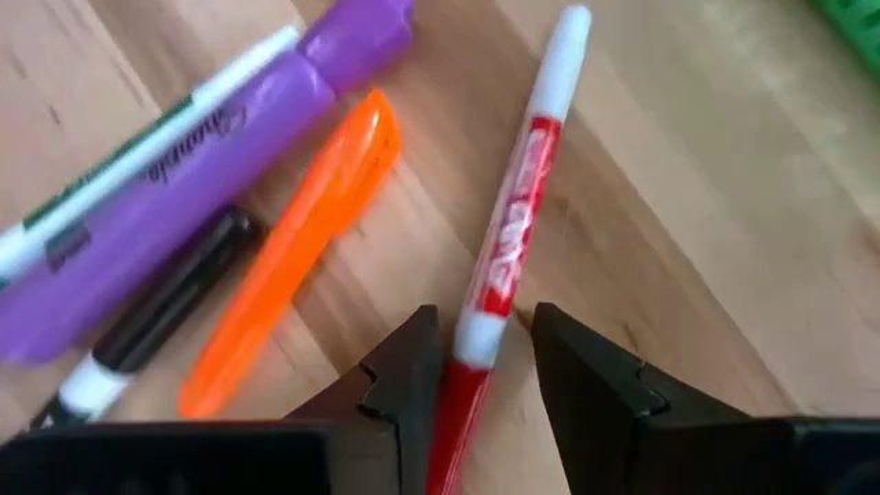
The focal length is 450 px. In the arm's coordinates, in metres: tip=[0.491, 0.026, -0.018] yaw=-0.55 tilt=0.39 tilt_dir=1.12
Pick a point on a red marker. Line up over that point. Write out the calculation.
Red marker: at (502, 261)
Where the gripper would land: (491, 323)
Gap right in the image ≈ 0.001 m
Gap up in the image ≈ 0.015 m
Image right, in the arm's axes = (cos(yaw), sin(yaw)) = (cos(-0.55), sin(-0.55)) = (0.853, -0.523)
Image up, in the arm's axes = (-sin(yaw), cos(yaw)) = (0.523, 0.853)
Move = gap right × image right + gap up × image up = 0.001 × (0.853, -0.523) + 0.015 × (0.523, 0.853) = (0.009, 0.012) m
New position = tip + move = (0.491, 0.026) + (0.009, 0.012) = (0.500, 0.038) m
Distance to move = √(0.009² + 0.012²) = 0.015 m
Lined up already (within 0.02 m)? 0.015 < 0.02, so yes
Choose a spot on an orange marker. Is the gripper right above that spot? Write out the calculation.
Orange marker: at (296, 248)
Where the gripper would land: (491, 323)
Gap right in the image ≈ -0.044 m
Gap up in the image ≈ 0.018 m
Image right, in the arm's axes = (cos(yaw), sin(yaw)) = (cos(-0.55), sin(-0.55)) = (0.853, -0.523)
Image up, in the arm's axes = (-sin(yaw), cos(yaw)) = (0.523, 0.853)
Move = gap right × image right + gap up × image up = -0.044 × (0.853, -0.523) + 0.018 × (0.523, 0.853) = (-0.028, 0.038) m
New position = tip + move = (0.491, 0.026) + (-0.028, 0.038) = (0.463, 0.064) m
Distance to move = √((-0.028)² + 0.038²) = 0.047 m
Lined up (within 0.02 m)? 0.047 ≥ 0.02, so no
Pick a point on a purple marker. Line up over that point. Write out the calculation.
Purple marker: at (208, 165)
Where the gripper would land: (491, 323)
Gap right in the image ≈ -0.063 m
Gap up in the image ≈ 0.035 m
Image right, in the arm's axes = (cos(yaw), sin(yaw)) = (cos(-0.55), sin(-0.55)) = (0.853, -0.523)
Image up, in the arm's axes = (-sin(yaw), cos(yaw)) = (0.523, 0.853)
Move = gap right × image right + gap up × image up = -0.063 × (0.853, -0.523) + 0.035 × (0.523, 0.853) = (-0.035, 0.063) m
New position = tip + move = (0.491, 0.026) + (-0.035, 0.063) = (0.456, 0.089) m
Distance to move = √((-0.035)² + 0.063²) = 0.072 m
Lined up already (within 0.02 m)? 0.072 ≥ 0.02, so no
